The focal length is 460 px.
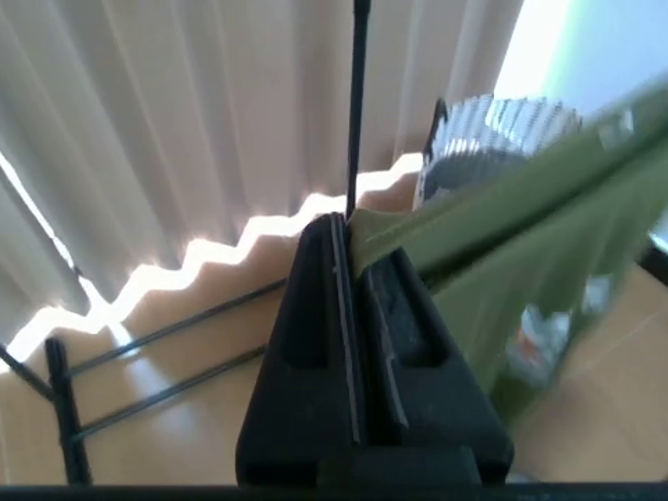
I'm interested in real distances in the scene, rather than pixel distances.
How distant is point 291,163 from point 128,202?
16.79 inches

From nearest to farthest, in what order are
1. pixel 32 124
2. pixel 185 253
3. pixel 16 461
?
pixel 32 124 < pixel 16 461 < pixel 185 253

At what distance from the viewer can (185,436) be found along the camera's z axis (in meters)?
1.011

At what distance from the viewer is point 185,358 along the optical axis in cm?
112.5

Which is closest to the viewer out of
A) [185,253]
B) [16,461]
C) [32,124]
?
[32,124]

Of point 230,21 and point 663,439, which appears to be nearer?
point 230,21

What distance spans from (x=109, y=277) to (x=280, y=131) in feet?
1.893

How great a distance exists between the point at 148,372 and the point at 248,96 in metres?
0.704

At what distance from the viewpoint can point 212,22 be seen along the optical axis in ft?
2.790

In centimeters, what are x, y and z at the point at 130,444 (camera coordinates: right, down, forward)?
(-46.0, 43.6, 99.5)

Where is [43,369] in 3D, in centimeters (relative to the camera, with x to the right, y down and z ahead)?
(-72.0, 29.5, 108.4)

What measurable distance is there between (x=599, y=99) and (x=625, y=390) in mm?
780

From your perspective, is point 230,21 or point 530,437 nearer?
point 230,21

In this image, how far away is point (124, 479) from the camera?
37.00 inches

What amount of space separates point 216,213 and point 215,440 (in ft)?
1.825

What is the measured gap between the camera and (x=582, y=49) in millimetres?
1284

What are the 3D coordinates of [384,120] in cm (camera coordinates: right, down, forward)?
(14.2, -37.7, 132.2)

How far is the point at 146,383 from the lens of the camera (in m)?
1.081

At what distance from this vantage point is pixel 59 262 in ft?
3.370

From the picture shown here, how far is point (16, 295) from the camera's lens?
105.0cm

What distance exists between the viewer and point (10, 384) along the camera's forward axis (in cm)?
106.5

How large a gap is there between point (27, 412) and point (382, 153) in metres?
1.173

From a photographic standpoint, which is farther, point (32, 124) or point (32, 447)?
point (32, 447)
